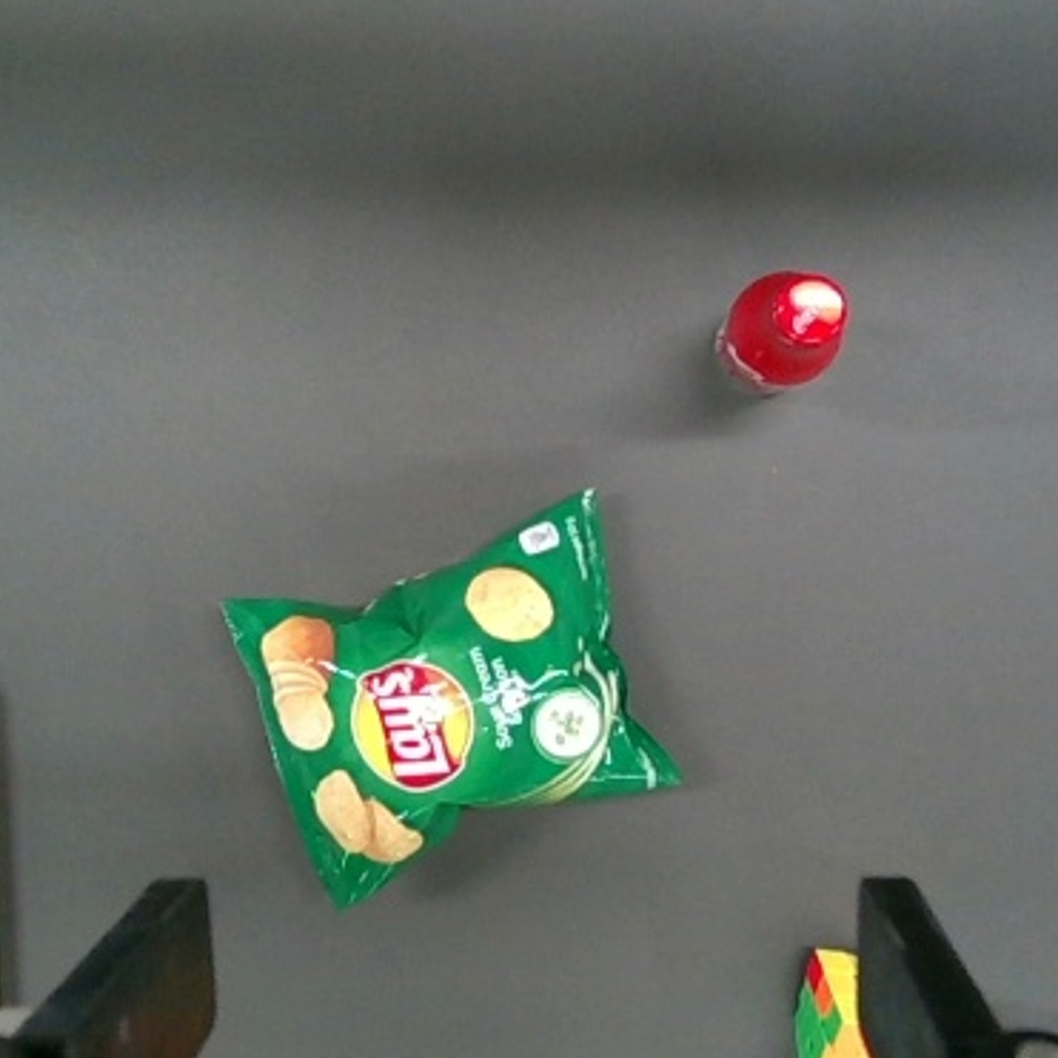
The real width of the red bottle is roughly five centimetres.
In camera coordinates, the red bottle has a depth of forty-six centimetres.
